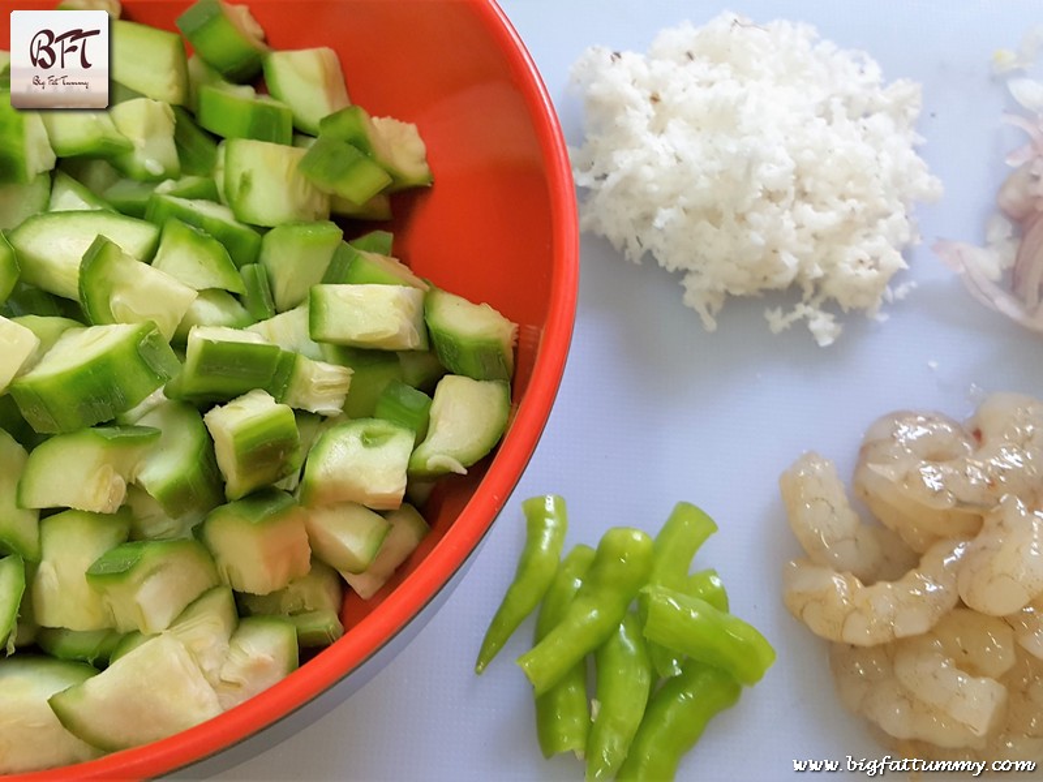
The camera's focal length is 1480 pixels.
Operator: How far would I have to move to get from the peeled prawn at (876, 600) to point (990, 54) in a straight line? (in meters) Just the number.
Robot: 0.186
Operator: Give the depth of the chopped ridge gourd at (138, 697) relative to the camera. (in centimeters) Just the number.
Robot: 30.1
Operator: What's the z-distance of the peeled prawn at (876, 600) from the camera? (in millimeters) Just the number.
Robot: 364
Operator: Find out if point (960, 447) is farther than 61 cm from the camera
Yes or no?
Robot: No.
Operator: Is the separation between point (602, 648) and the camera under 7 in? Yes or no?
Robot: No.
